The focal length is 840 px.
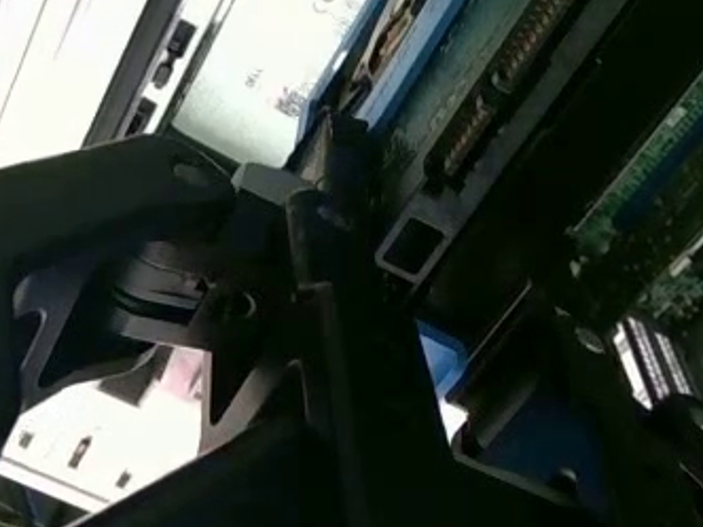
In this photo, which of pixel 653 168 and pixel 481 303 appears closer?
pixel 481 303

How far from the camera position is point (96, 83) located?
0.302 m

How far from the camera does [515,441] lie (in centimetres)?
11.5

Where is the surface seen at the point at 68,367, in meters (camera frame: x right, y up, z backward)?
(-0.033, -0.012, -0.100)

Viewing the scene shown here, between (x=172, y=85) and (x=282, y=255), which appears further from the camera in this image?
(x=172, y=85)

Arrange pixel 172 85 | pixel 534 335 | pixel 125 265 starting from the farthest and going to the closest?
pixel 172 85, pixel 534 335, pixel 125 265

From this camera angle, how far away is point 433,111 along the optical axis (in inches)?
5.24

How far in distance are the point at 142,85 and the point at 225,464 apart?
249mm

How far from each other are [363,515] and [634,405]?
0.053 m

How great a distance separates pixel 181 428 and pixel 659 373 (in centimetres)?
34.5

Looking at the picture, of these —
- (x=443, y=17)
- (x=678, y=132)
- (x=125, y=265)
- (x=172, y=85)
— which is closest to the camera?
(x=125, y=265)

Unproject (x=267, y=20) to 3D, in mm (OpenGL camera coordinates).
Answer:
(-30, 87, -299)

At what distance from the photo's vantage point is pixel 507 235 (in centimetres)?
12.4

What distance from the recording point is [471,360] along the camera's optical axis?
0.131 m

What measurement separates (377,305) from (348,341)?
1.1cm

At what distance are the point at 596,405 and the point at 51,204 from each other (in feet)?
0.225

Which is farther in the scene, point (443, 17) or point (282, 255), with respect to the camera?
point (443, 17)

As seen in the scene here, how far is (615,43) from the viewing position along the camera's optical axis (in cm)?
10.7

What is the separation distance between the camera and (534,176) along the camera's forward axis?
0.118m

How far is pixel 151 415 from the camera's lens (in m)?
0.625

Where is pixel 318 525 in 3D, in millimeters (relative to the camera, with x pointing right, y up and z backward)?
(-3, -23, -74)

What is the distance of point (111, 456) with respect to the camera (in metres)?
0.650
